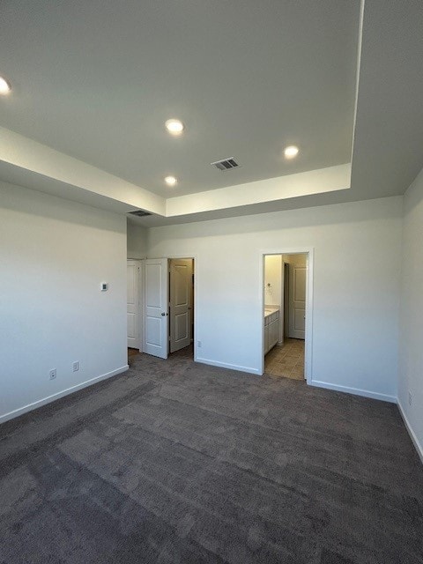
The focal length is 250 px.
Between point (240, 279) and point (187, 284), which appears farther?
point (187, 284)

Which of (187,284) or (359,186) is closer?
(359,186)

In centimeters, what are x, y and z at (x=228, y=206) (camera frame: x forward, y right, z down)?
(390, 27, -119)

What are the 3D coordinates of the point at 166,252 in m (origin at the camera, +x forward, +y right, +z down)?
(5.28, -0.95, -0.63)

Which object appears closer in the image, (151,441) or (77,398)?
(151,441)

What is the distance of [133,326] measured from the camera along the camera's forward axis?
5.87 m

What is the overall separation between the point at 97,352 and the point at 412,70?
4.61m

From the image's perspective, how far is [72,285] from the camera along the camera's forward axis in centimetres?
364

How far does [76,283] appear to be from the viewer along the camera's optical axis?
12.1 ft

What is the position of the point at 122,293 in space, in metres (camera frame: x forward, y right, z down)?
(4.44, -1.61, 0.20)

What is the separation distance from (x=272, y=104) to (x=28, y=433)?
160 inches

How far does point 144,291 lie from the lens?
18.0 ft

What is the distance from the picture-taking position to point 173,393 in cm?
361

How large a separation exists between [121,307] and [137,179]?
2.20m

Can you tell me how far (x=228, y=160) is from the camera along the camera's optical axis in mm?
3010

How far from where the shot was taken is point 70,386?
3.62 metres

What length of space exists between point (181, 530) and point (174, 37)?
124 inches

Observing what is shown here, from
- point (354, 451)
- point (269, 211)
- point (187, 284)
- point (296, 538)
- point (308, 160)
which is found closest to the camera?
point (296, 538)

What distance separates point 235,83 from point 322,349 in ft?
11.8

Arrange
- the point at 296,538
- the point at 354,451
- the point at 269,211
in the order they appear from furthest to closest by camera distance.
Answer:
the point at 269,211 > the point at 354,451 > the point at 296,538

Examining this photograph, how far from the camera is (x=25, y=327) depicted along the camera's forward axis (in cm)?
312

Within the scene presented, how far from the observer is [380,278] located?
345 cm

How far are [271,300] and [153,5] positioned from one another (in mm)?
5925
